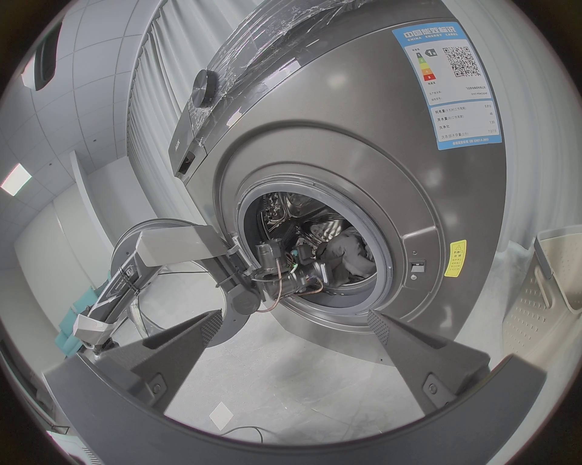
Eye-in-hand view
Q1. Which is the closer of the two, the spot at pixel (318,312) or the spot at pixel (368,231)? Use a full sentence.
A1. In the depth comparison of the spot at pixel (318,312) and the spot at pixel (368,231), the closer one is the spot at pixel (368,231).

Q2. In this picture, how far from the camera is the spot at pixel (396,293)? Answer in millimetres. Use a full sentence.
A2. The spot at pixel (396,293) has a depth from the camera of 206 mm.

Q3. distance camera the spot at pixel (435,215)
Answer in millimetres. Use a full sentence.
A3. The depth of the spot at pixel (435,215) is 122 mm.

Q4. Which of these is closer to the viewer: the spot at pixel (217,111) or the spot at pixel (296,357)? Use a full sentence.
A4. Of the spot at pixel (217,111) and the spot at pixel (296,357), the camera is closer to the spot at pixel (217,111).

Q5. Give me the depth of the spot at pixel (407,280). Answer in millimetres. Use a full sentence.
A5. From where the picture was taken, the spot at pixel (407,280) is about 184 mm away.

Q6. How far are the spot at pixel (368,231) and the spot at pixel (217,111) from each other? Answer in millimetres. Use a full sentence.
A6. The distance of the spot at pixel (368,231) from the spot at pixel (217,111) is about 261 mm.

